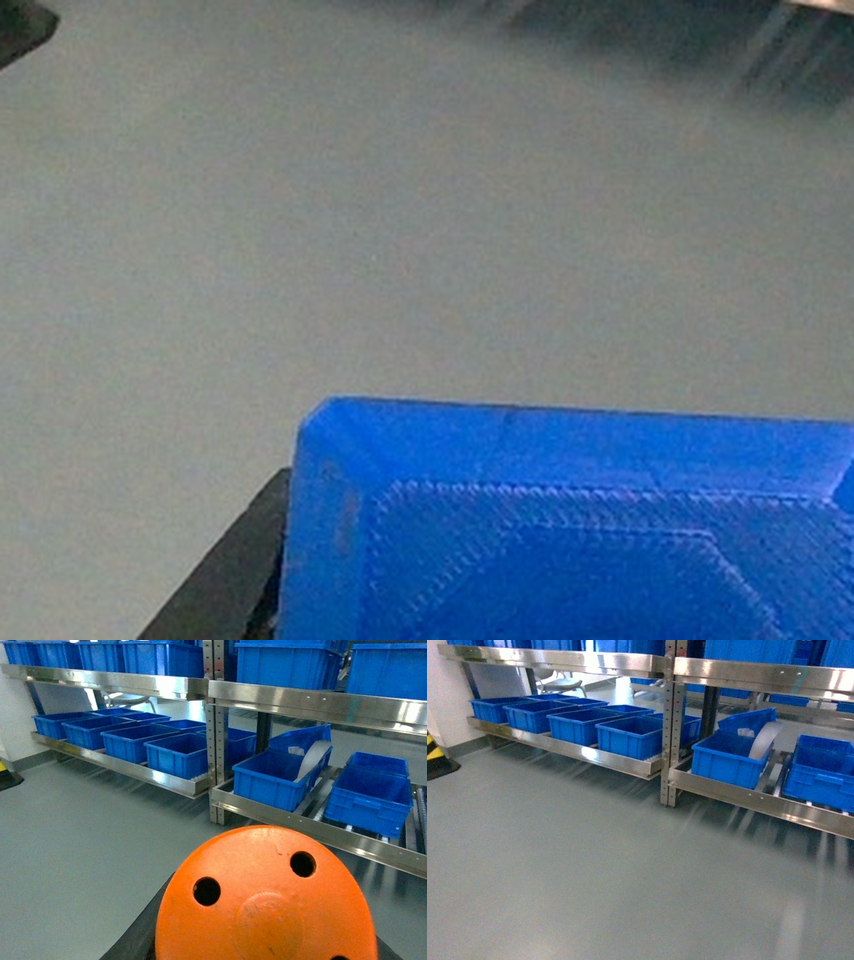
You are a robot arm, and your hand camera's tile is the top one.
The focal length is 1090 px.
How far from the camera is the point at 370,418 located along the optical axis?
0.076m

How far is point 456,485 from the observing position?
0.071 meters

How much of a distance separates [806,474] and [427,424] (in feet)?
0.084

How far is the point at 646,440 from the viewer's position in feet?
0.238

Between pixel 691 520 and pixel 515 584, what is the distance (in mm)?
12

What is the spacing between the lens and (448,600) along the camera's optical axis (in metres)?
0.069

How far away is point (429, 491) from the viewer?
7.1 cm

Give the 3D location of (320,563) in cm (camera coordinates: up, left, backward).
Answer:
(-1.6, 0.7, -7.3)

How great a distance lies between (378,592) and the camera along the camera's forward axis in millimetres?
69

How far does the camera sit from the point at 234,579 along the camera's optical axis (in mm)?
69

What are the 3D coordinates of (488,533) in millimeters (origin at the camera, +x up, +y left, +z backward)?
(-14, -4, -70)

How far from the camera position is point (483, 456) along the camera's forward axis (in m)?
0.073

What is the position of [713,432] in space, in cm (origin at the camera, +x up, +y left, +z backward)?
(-0.8, -1.9, -7.3)

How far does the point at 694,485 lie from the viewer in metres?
0.069
